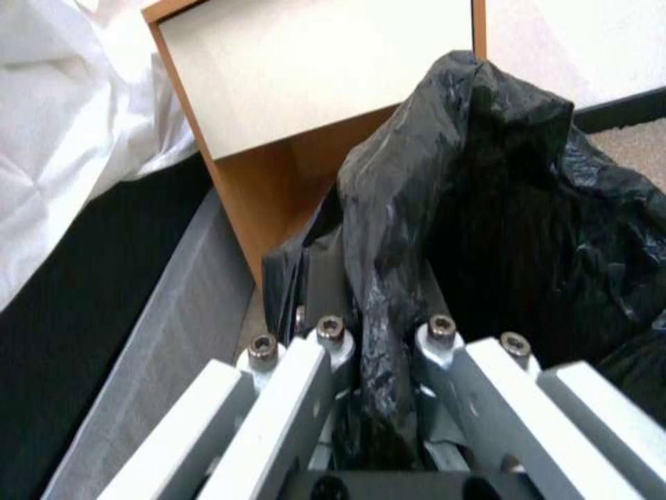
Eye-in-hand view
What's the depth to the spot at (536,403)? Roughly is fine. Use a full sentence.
Measured from the camera, the spot at (536,403) is 3 inches away.
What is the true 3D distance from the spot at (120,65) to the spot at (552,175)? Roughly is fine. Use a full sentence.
Measured in 3D, the distance from the spot at (120,65) to the spot at (552,175) is 21 inches.
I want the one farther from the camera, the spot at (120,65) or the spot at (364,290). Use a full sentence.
Comparing the spot at (120,65) with the spot at (364,290), the object at greater depth is the spot at (120,65).
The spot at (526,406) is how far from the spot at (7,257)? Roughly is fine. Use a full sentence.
distance from the spot at (7,257) to the spot at (526,406) is roughly 14 inches
